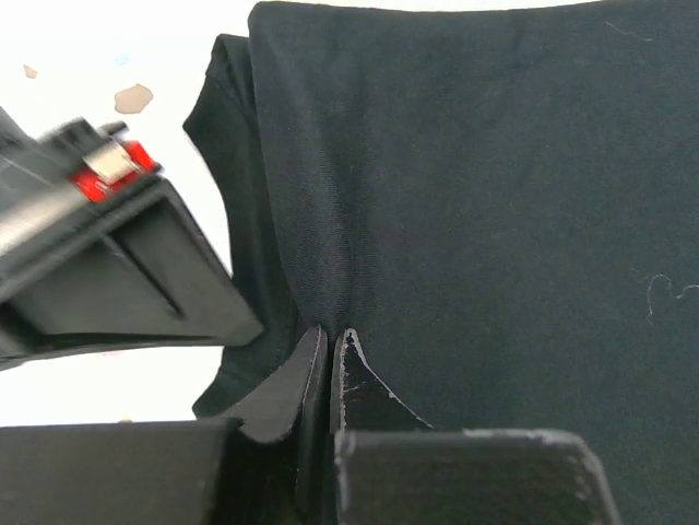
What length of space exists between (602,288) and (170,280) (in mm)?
171

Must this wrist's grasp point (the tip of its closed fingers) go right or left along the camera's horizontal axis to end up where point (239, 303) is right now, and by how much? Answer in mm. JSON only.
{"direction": "left", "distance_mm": 38}

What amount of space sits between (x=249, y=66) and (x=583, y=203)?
15.5 centimetres

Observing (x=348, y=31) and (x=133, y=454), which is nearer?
(x=133, y=454)

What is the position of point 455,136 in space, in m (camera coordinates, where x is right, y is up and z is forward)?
(0.043, 0.056, 0.185)

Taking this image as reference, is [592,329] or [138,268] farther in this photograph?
[592,329]

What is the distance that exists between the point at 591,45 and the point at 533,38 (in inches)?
1.00

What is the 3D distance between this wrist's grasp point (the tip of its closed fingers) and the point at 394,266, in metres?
0.04

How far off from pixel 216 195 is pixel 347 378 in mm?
129

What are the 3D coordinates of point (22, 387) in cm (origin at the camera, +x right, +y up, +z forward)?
(-14.9, -5.4, 18.8)

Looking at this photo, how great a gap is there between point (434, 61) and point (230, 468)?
18.9 centimetres

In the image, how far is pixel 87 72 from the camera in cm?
19.4

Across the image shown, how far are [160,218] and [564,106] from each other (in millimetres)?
170

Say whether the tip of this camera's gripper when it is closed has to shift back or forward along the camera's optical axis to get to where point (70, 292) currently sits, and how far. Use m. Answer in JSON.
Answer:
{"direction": "back", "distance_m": 0.018}

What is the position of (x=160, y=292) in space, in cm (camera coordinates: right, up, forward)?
(-6.7, -0.9, 14.5)

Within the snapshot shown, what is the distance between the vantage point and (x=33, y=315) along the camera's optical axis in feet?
0.41

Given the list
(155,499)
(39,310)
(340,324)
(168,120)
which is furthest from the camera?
(168,120)

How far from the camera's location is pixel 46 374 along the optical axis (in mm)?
189

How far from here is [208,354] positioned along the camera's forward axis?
192 millimetres

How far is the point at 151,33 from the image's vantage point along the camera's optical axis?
19.5cm

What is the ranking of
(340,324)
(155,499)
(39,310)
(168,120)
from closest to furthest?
(155,499) → (39,310) → (340,324) → (168,120)

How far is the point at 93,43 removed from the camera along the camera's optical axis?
0.19 metres

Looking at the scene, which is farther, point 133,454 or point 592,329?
point 592,329

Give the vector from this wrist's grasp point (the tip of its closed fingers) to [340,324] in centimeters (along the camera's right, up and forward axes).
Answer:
(0.2, 0.2, 1.7)

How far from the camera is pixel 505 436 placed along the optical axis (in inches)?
1.31

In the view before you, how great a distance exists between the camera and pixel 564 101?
0.18 meters

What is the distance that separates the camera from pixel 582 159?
0.597 ft
